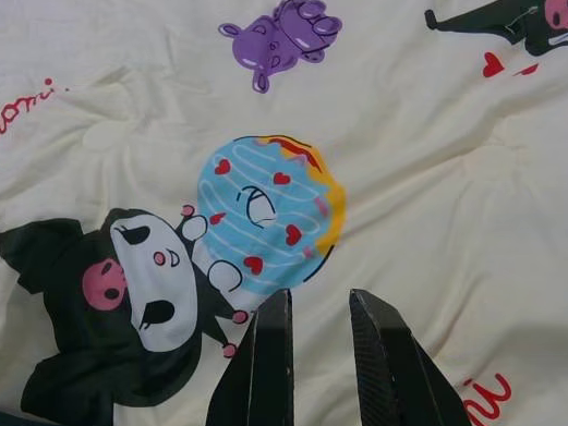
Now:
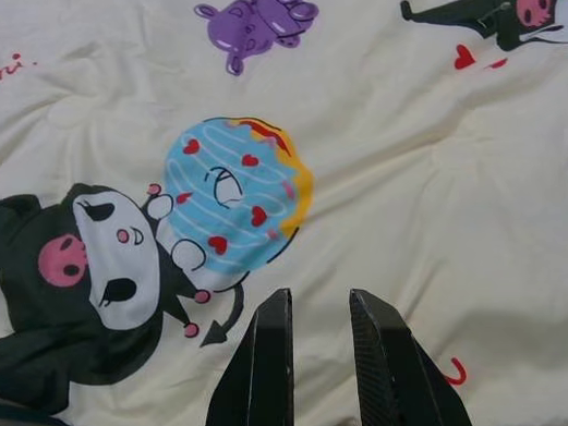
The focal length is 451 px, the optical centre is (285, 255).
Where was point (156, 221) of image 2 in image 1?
[191, 243]
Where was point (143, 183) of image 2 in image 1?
[177, 205]
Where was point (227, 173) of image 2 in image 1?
[259, 192]
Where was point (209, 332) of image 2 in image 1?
hidden
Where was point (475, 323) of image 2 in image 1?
[519, 337]
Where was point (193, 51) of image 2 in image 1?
[219, 71]
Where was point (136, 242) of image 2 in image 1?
[173, 264]
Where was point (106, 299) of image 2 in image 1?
[145, 321]
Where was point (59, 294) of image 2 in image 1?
[101, 317]
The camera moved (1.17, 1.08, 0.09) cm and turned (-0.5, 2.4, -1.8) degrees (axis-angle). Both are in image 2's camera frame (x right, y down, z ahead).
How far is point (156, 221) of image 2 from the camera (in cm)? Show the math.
In image 1: (191, 243)
Lens distortion: small
Corrected for the turn = (191, 243) rotated by (0.5, -2.4, 1.8) degrees = (172, 236)
Shift in x = 172 − 156 = 16 px
Pixels from centre = 172 − 285 = -113 px
Depth = (focal length × move right − pixels from centre × move ahead) / shift = (451 × 1.17 − (-113) × 0.09) / 16 = (527.67 − (-10.17)) / 16 = 537.84 / 16 = 33.6 cm
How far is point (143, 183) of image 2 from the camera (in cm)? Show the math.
In image 1: (177, 205)
Lens distortion: small
Corrected for the turn = (177, 205) rotated by (0.5, -2.4, 1.8) degrees = (158, 197)
Shift in x = 158 − 143 = 15 px
Pixels from centre = 158 − 285 = -127 px
Depth = (focal length × move right − pixels from centre × move ahead) / shift = (451 × 1.17 − (-127) × 0.09) / 15 = (527.67 − (-11.43)) / 15 = 539.1 / 15 = 35.9 cm
